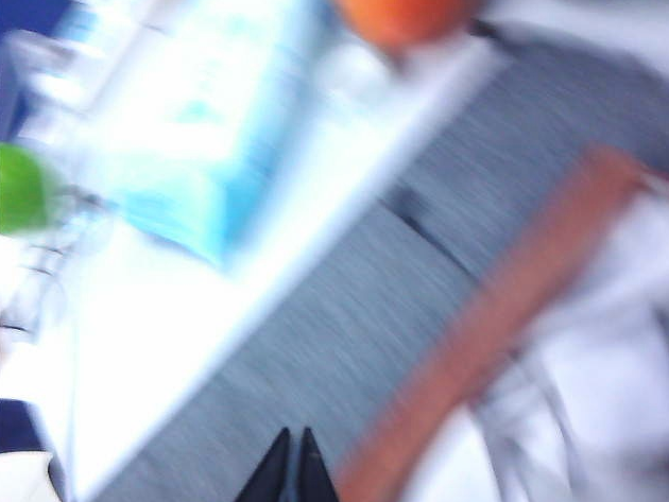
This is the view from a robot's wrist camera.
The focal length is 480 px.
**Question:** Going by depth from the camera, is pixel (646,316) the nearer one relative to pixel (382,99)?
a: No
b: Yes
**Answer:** b: Yes

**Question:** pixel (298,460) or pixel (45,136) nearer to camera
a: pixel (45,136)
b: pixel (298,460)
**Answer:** b: pixel (298,460)

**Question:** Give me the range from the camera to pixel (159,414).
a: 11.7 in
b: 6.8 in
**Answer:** a: 11.7 in

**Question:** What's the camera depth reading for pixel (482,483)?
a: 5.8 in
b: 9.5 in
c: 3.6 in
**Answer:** a: 5.8 in

